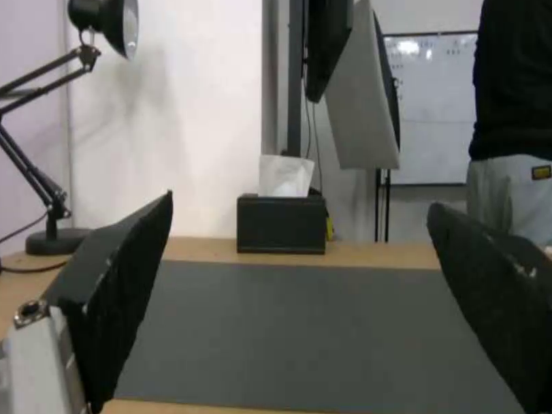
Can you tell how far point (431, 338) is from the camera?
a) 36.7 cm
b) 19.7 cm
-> a
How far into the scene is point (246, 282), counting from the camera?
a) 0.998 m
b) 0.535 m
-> b
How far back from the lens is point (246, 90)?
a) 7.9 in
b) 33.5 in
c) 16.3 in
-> b
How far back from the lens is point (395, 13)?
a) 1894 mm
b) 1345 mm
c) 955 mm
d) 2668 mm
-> d
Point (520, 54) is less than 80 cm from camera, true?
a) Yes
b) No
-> b
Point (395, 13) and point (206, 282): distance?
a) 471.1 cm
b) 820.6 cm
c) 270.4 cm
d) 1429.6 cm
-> c
